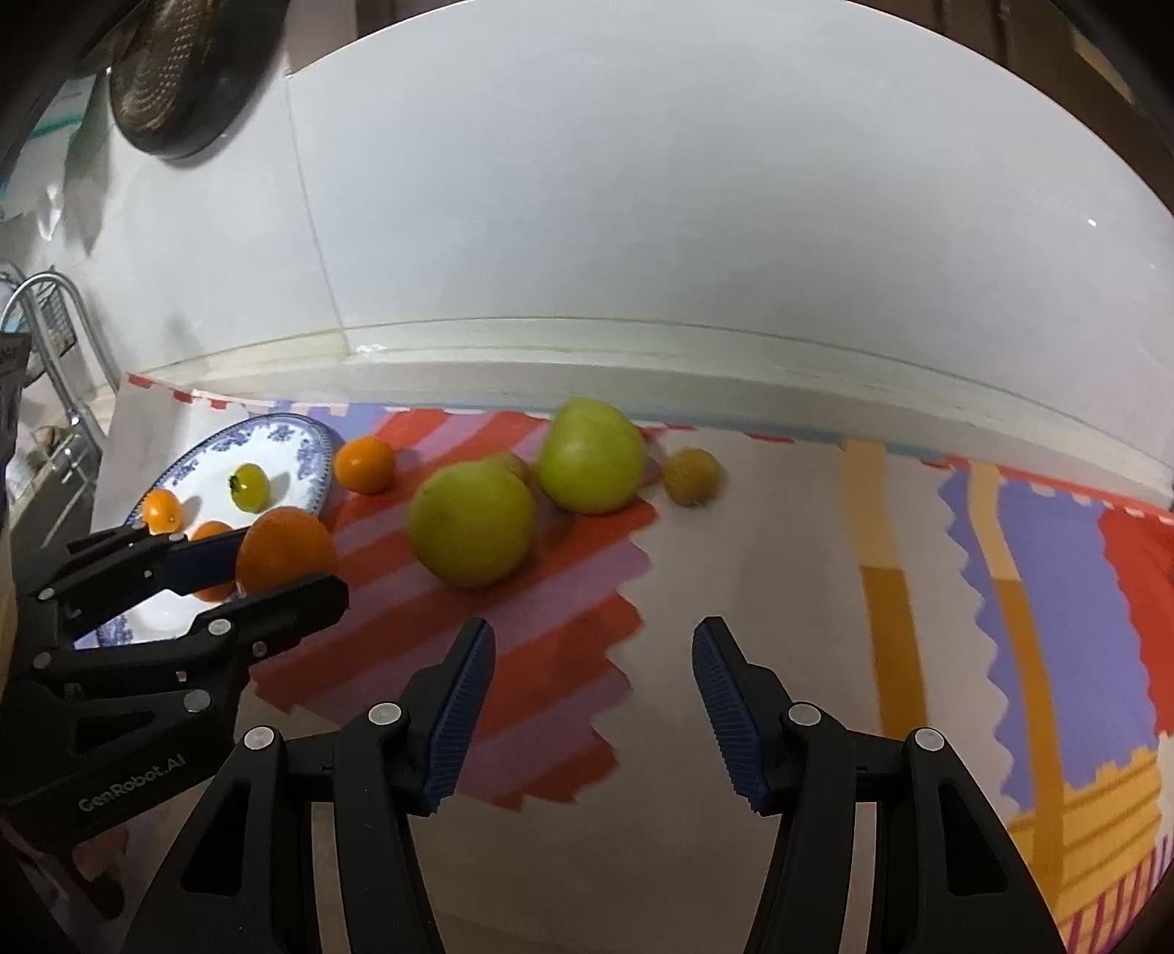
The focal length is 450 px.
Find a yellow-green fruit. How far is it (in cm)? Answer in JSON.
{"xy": [470, 518], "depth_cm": 15.7}
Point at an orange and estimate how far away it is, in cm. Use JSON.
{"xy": [287, 544], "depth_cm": 12.4}
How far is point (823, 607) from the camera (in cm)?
16.8
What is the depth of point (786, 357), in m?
0.208
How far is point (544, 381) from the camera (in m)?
0.237
